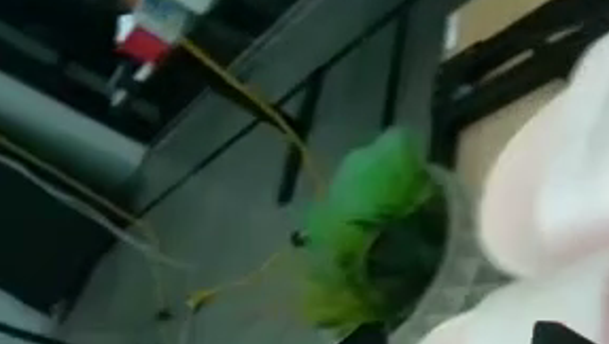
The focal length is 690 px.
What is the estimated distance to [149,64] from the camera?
2.706 m

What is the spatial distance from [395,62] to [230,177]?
1.339m

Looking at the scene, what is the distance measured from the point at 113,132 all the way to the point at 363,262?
196.79 inches

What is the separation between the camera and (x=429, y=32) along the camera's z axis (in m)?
2.802

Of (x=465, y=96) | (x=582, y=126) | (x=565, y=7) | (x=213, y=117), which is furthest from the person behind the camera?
(x=213, y=117)

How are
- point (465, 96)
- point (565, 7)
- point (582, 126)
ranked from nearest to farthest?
point (582, 126), point (565, 7), point (465, 96)

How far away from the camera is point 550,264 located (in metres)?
0.202

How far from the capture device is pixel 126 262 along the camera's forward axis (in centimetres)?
469.9

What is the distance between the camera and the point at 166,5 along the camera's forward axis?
8.251ft

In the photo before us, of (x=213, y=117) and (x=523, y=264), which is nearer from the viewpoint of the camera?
(x=523, y=264)

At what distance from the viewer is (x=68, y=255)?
15.549 feet

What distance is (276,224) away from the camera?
10.212 ft

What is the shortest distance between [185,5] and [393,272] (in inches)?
87.53

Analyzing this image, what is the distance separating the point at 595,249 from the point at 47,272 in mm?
4899

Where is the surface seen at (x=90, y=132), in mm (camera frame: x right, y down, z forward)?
(-1471, -259, 5103)

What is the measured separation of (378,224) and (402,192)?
2.2 cm

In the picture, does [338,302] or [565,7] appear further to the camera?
[565,7]

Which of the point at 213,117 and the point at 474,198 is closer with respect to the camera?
the point at 474,198

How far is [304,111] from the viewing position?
350.9 centimetres

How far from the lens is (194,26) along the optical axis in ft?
8.277

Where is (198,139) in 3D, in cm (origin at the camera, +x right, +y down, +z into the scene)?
(-68.1, -20.7, 474.6)

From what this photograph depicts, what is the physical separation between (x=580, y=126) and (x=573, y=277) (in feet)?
0.180

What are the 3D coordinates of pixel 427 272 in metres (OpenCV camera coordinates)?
(0.067, 0.055, 0.367)
